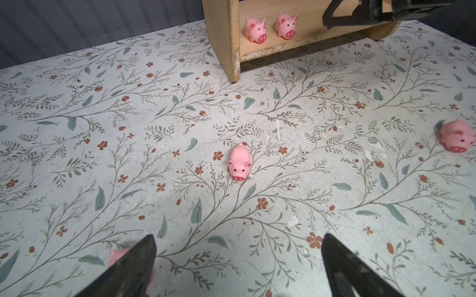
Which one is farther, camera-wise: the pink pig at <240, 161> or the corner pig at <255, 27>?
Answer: I'd go with the corner pig.
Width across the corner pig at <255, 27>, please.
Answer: I'd say 39 millimeters.
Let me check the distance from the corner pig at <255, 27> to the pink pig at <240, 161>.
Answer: My estimate is 222 millimeters.
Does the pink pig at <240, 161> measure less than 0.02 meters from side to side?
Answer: no
